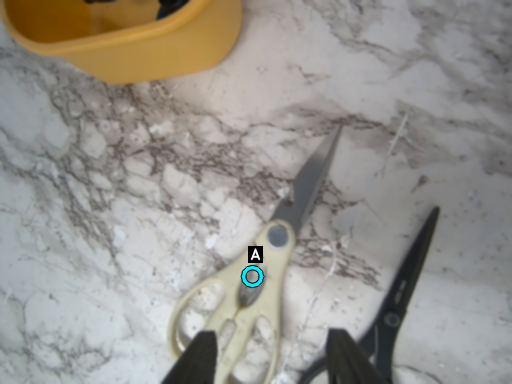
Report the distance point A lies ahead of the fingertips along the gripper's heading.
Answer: About 79mm.
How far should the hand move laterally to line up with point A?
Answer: Left 8mm.
